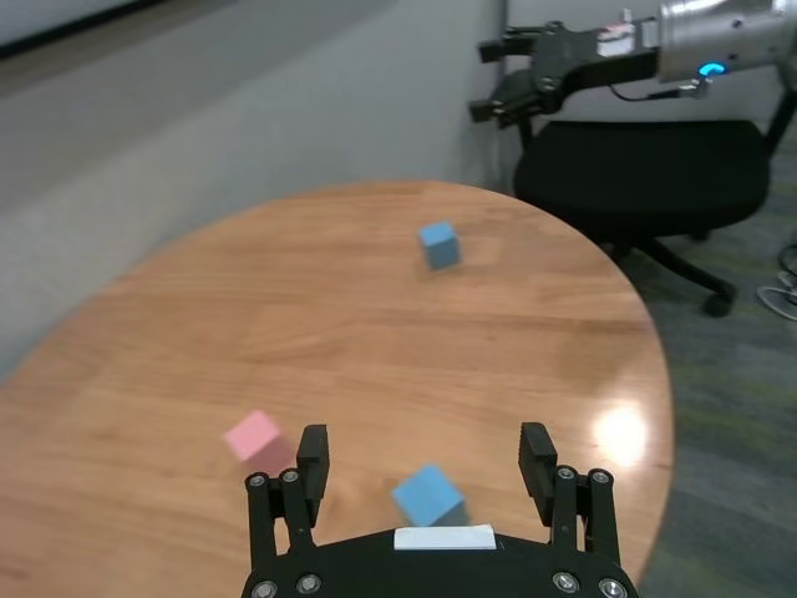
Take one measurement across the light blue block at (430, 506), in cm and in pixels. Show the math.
Real size ≈ 3.0 cm
Edge pixels: (410, 521), (455, 488)
Size in the image = √((455 - 410)² + (521 - 488)²) = 56 px
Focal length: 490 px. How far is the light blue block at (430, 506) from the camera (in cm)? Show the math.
Depth = focal length · real size / size in the image = 490 · 3.0 / 56 = 26.2 cm
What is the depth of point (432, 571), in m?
0.099
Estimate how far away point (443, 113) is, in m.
1.160
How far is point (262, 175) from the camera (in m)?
0.742
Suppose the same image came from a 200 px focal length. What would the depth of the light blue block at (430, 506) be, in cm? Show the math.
Depth = focal length · real size / size in the image = 200 · 3.0 / 56 = 10.7 cm
